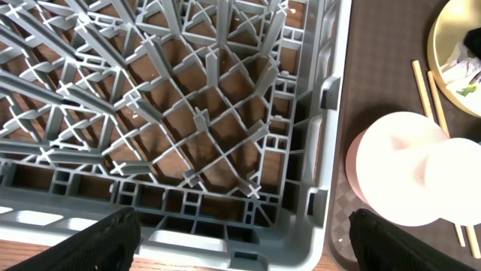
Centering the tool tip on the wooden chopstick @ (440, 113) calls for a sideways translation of 25.6 centimetres right.
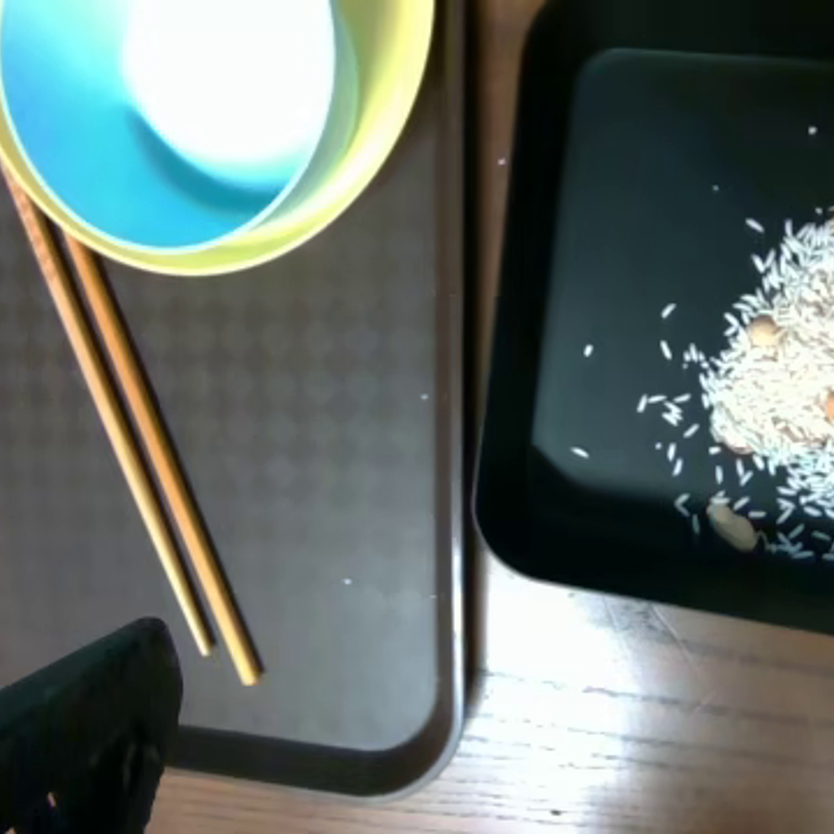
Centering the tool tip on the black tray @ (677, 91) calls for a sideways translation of 5.0 centimetres right.
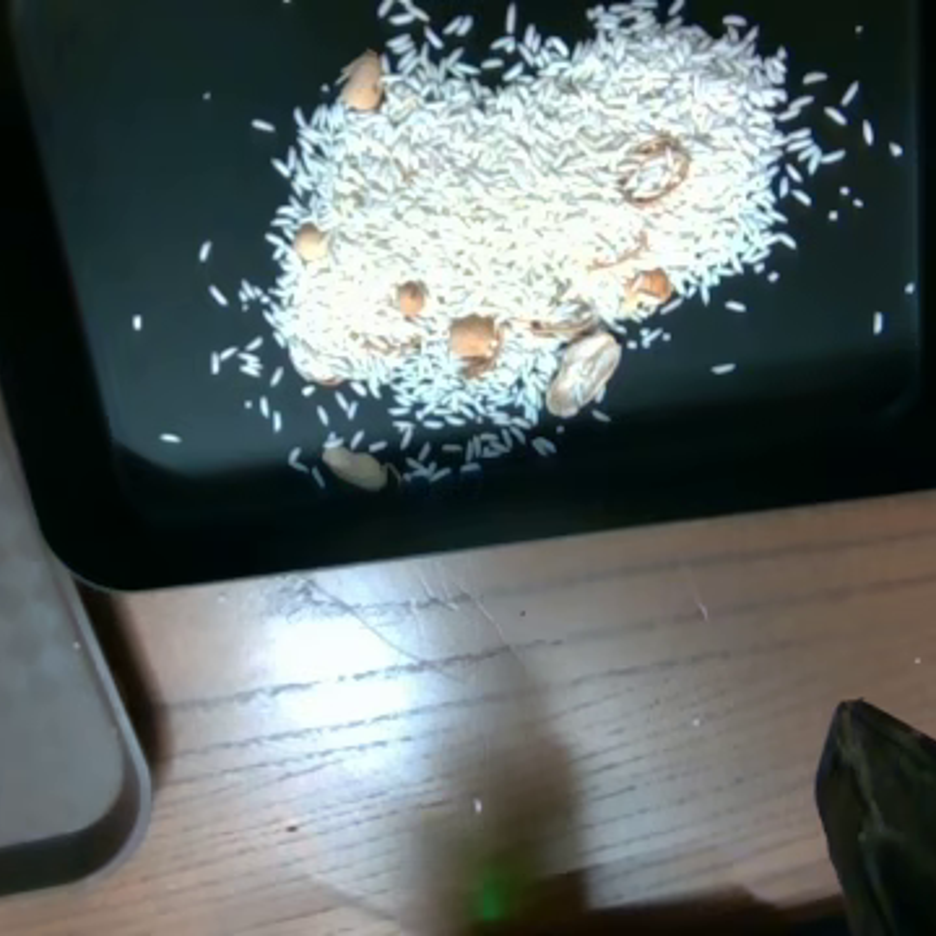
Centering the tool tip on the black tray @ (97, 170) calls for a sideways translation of 8.8 centimetres left.
